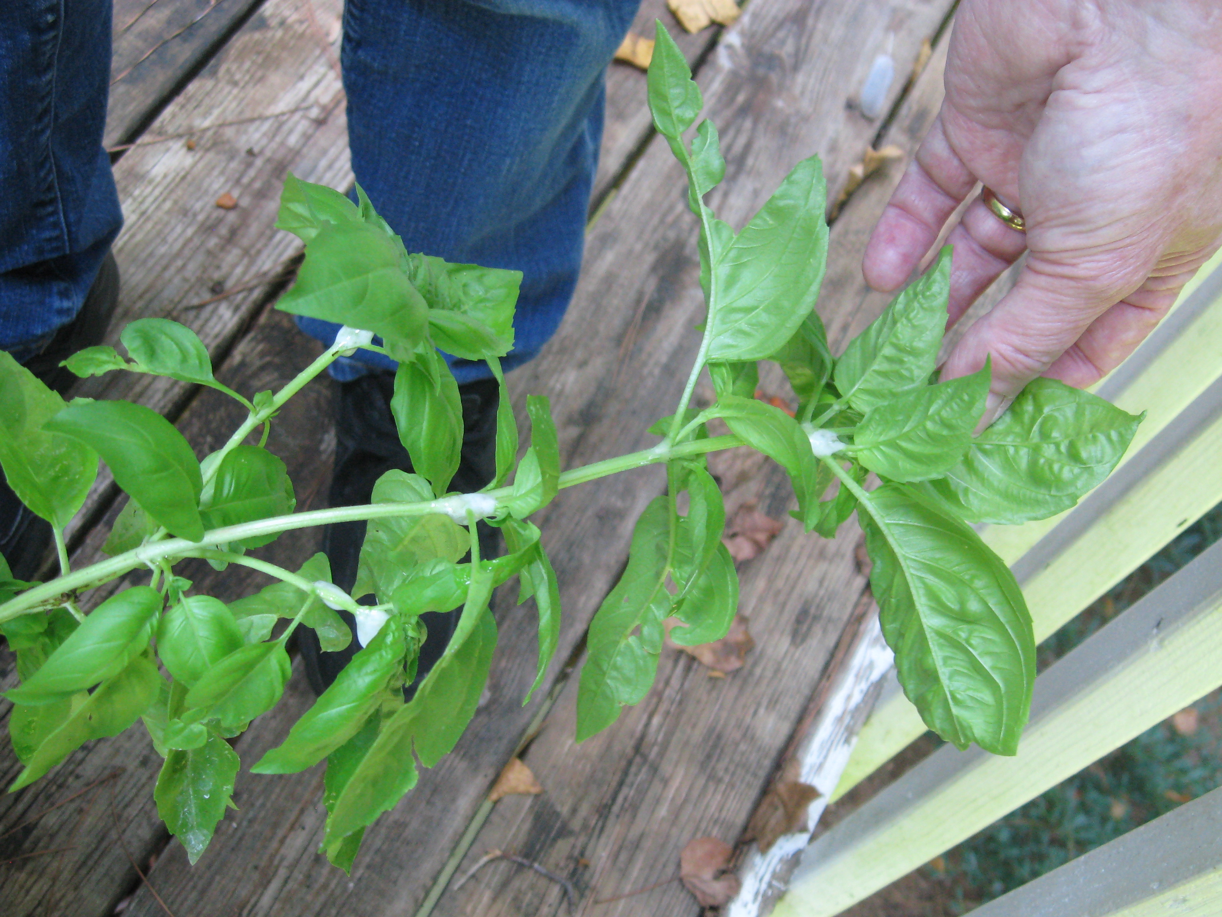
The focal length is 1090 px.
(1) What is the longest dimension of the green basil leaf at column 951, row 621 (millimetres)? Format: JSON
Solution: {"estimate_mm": 106}
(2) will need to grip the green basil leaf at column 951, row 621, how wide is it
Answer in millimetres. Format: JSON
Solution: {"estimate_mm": 50}
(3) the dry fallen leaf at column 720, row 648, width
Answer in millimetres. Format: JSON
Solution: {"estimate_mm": 52}
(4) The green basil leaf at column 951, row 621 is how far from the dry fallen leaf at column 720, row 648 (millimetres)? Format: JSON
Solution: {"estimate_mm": 293}
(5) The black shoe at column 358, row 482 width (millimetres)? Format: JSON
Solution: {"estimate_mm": 99}
